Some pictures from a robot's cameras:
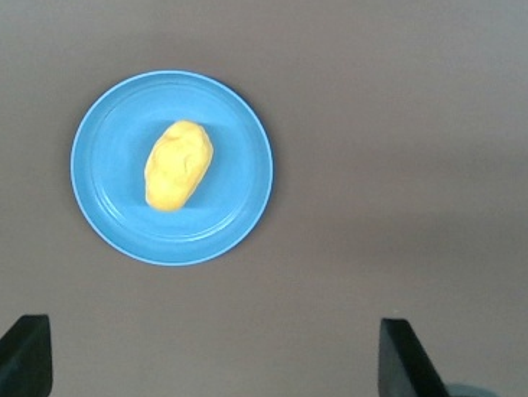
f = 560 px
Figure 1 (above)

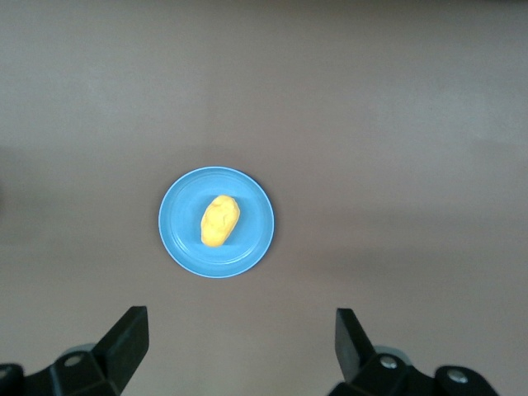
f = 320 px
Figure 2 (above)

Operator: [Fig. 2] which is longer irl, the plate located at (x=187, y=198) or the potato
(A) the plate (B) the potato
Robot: A
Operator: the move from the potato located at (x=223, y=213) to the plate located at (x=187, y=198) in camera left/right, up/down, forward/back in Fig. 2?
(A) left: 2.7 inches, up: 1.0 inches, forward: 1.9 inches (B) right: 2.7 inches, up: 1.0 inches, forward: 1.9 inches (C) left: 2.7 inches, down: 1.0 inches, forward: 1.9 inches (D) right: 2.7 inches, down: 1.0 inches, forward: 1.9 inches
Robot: A
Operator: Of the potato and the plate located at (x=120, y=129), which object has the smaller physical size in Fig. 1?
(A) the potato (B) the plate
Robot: A
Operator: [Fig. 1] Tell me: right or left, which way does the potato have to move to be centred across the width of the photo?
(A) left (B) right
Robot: B
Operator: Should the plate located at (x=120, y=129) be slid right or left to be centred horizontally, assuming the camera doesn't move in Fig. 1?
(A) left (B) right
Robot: B
